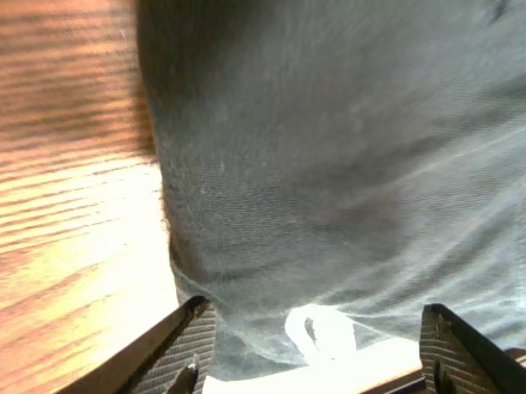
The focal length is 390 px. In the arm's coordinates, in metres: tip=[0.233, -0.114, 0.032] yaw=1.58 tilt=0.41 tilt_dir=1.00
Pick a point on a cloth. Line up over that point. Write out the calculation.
Cloth: pixel (388, 98)
Going straight down, the gripper lands at: (281, 227)
Gap right in the picture: about 0.032 m
Gap up in the picture: about 0.038 m
Picture right, in the arm's axes = (cos(yaw), sin(yaw)) = (cos(1.58), sin(1.58)) = (-0.009, 1.000)
Picture up, in the arm's axes = (-sin(yaw), cos(yaw)) = (-1.000, -0.009)
Move = gap right * picture right + gap up * picture up = 0.032 * (-0.009, 1.000) + 0.038 * (-1.000, -0.009) = (-0.038, 0.032) m
New position = tip + move = (0.233, -0.114) + (-0.038, 0.032) = (0.195, -0.082) m
Length of the move = sqrt((-0.038)^2 + 0.032^2) = 0.050 m
Lined up before moving (within 0.02 m)? 0.050 >= 0.02, so no
